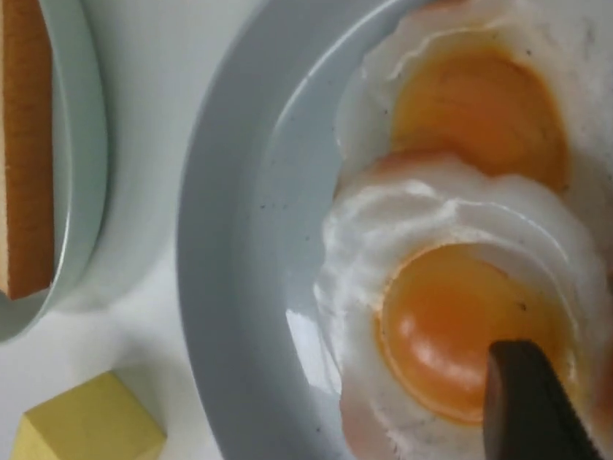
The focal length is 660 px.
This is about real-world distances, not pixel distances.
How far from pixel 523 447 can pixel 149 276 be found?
169 millimetres

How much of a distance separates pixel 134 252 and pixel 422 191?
12.7 cm

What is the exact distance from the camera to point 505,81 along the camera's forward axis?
0.420 feet

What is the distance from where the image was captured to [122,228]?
0.23m

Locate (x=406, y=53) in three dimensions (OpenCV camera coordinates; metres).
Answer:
(0.021, -0.037, 0.140)

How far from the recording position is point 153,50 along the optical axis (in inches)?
7.89

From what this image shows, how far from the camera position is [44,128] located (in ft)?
0.76

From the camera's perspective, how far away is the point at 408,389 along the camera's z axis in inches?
5.74

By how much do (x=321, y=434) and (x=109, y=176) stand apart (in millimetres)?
111

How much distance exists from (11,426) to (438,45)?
0.910ft

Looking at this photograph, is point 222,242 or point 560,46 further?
point 222,242

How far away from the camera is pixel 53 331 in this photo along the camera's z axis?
10.76 inches

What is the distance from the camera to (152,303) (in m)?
0.23

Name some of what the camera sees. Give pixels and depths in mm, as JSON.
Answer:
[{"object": "yolk", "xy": [438, 321], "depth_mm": 133}]

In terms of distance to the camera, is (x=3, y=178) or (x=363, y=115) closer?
(x=363, y=115)

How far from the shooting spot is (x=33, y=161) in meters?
0.23

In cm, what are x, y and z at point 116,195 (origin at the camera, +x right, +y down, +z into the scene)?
(-6.4, -1.2, 22.7)

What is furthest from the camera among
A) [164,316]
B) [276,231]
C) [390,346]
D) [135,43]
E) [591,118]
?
[164,316]
